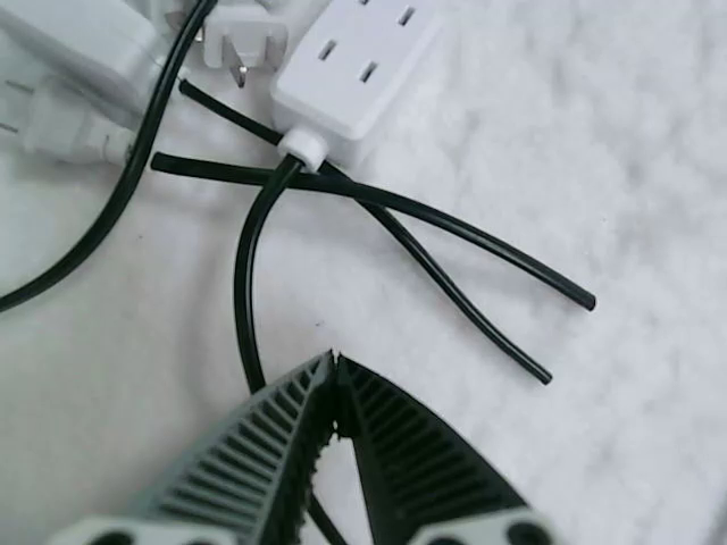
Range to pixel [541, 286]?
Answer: 14.4 centimetres.
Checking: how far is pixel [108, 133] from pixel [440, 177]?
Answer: 9.7 centimetres.
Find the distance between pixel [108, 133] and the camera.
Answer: 15.0 centimetres.
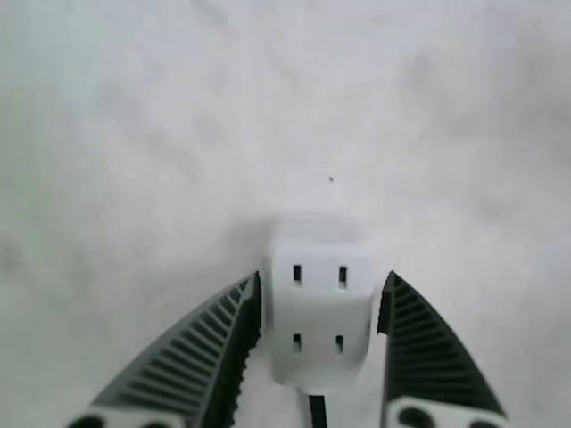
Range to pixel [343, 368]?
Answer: 11.6 centimetres.
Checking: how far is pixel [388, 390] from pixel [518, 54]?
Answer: 9.9 centimetres.
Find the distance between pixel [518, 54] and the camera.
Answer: 11.5 centimetres.
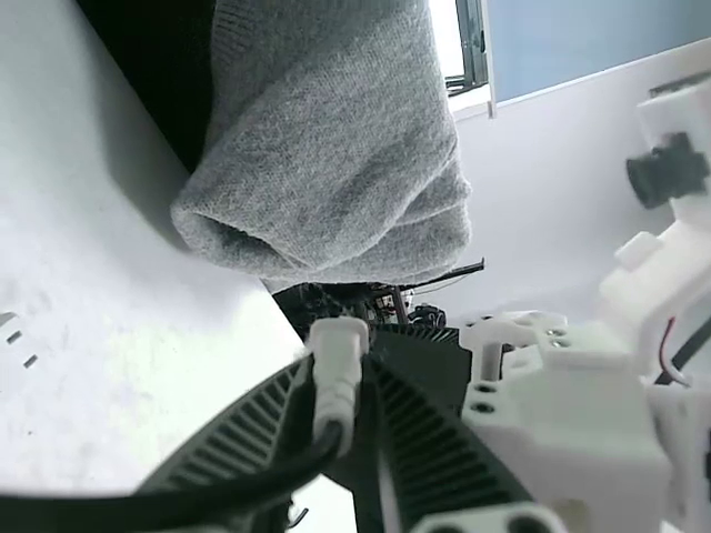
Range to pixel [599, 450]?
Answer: 10.6 centimetres.
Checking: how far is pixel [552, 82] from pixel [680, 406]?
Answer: 260.2 centimetres.
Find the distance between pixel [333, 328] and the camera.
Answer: 12.8 centimetres.
